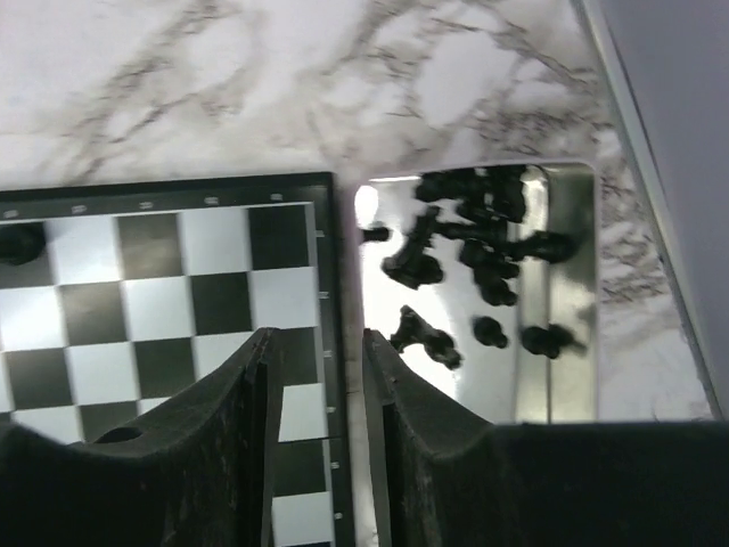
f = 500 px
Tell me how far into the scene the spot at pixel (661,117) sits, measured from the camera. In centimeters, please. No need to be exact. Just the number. 31
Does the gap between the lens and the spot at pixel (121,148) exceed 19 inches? no
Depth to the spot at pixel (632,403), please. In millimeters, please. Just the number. 314
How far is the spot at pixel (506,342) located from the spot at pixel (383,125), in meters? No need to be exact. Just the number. 0.14
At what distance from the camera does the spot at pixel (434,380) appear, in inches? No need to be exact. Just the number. 11
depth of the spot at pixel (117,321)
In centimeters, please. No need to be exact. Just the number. 24
